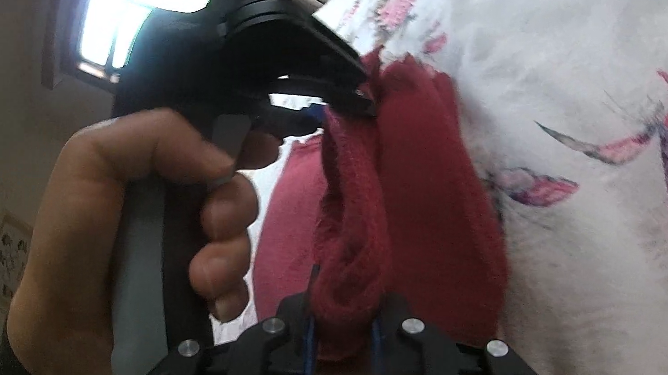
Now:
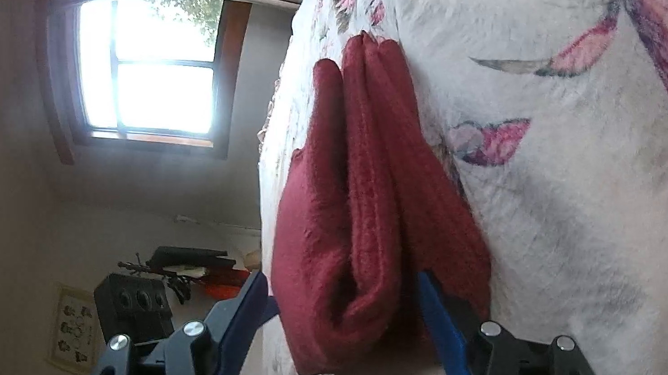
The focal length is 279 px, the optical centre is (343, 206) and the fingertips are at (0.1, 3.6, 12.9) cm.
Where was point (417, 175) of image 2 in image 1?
[458, 194]
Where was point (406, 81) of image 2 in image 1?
[455, 115]
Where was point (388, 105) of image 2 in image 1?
[436, 130]
